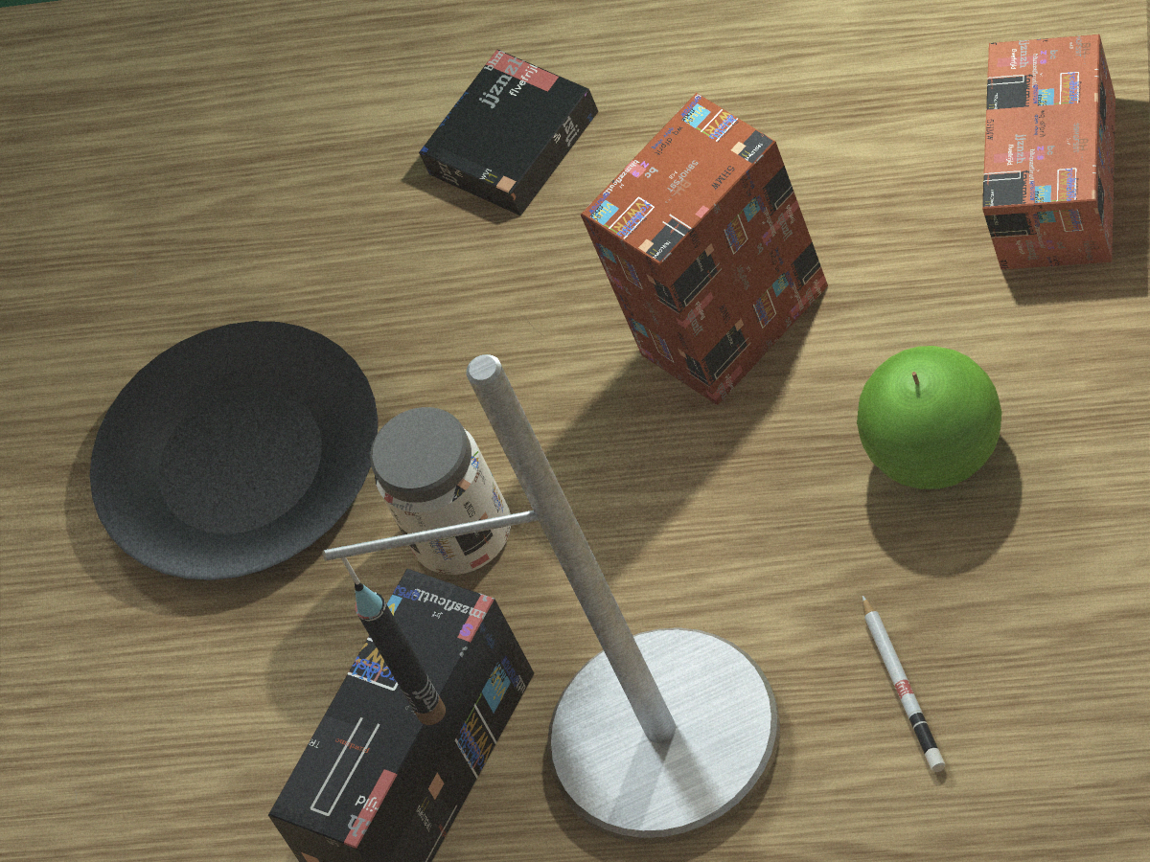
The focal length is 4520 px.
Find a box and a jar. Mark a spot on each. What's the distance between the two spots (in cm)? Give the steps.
Box: pixel (1049, 152), depth ≈ 267.3 cm
Jar: pixel (438, 487), depth ≈ 262.0 cm
Difference across the image ≈ 41.1 cm
Depth difference = 267.3 − 262.0 = 5.3 cm
Total distance = √(difference across the image² + depth difference²) = √(41.1² + 5.3²) = 41.4 cm
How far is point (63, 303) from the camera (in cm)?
288.3
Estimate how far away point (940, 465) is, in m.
2.601
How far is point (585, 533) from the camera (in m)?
2.695
